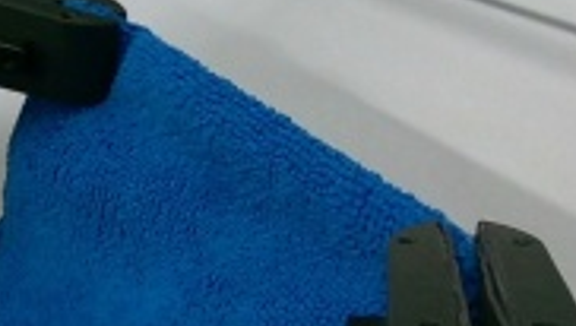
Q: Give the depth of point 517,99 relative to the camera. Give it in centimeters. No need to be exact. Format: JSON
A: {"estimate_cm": 19}
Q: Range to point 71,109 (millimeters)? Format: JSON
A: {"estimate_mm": 197}
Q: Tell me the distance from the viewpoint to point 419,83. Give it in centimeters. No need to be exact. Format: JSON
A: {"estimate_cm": 22}
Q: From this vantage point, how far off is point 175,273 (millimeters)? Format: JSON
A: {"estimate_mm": 174}
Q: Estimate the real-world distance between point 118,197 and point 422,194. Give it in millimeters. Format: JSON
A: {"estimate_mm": 80}
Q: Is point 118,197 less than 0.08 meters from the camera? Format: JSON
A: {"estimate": false}
